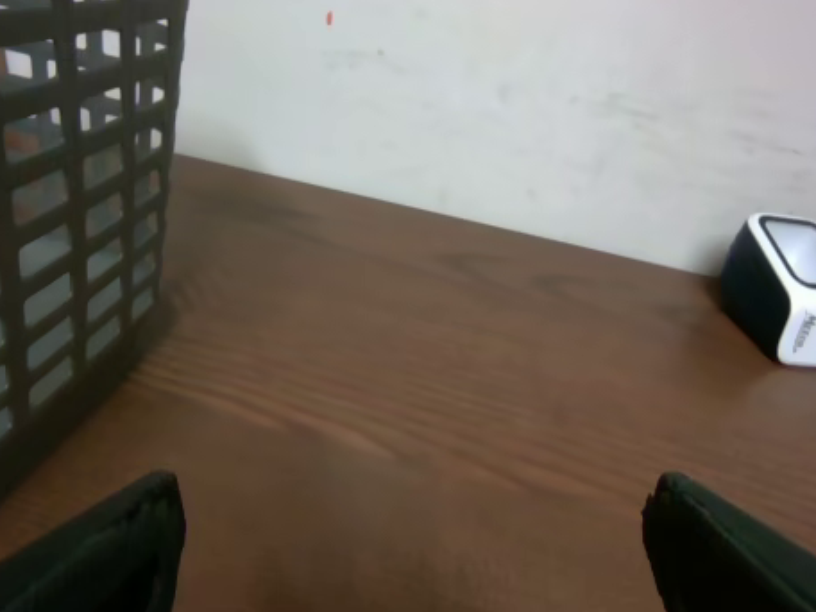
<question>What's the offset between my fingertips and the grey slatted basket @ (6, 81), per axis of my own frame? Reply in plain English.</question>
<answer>I'd say 12.9 cm left, 5.3 cm up and 12.5 cm forward.</answer>
